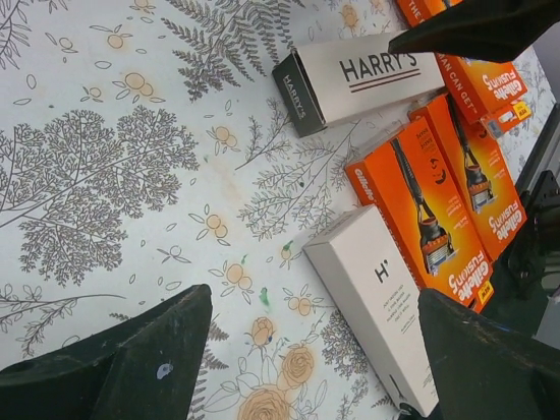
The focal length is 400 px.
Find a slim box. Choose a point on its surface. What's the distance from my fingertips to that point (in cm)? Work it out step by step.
Where the fingertips would meet: pixel (314, 296), depth ~ 14.9 cm
Slim box: pixel (333, 81), depth ~ 28.9 cm
Ahead = object depth - fingertip depth = 28.9 - 14.9 = 14.0 cm
Right of the fingertips ~ 1.3 cm
Down from the fingertips ~ -13.9 cm
Straight-line distance = sqrt(ahead**2 + right**2 + down**2) = sqrt(14.0**2 + 1.3**2 + (-13.9)**2) = 19.8 cm
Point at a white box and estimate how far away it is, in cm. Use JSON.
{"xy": [360, 266], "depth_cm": 28.7}
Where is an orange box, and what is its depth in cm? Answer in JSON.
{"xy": [473, 157], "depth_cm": 41.8}
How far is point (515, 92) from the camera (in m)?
0.421
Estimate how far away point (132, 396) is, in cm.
8.9
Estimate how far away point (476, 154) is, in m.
0.420
